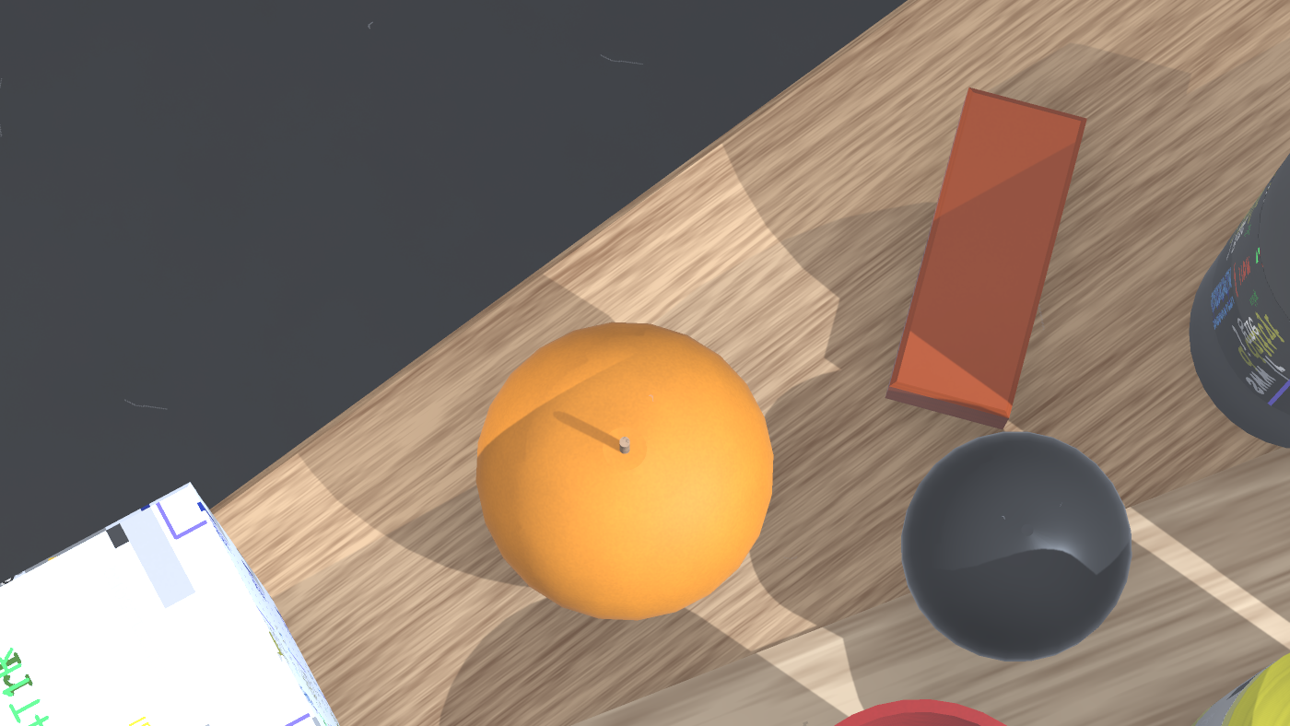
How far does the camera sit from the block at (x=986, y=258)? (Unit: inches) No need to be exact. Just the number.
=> 40
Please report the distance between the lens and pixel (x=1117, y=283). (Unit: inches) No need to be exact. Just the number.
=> 40
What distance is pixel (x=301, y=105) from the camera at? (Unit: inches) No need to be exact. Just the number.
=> 72
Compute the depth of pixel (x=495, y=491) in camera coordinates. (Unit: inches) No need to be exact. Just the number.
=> 38
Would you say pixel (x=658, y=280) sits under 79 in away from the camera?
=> yes
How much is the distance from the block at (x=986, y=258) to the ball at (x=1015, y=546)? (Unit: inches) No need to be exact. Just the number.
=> 3
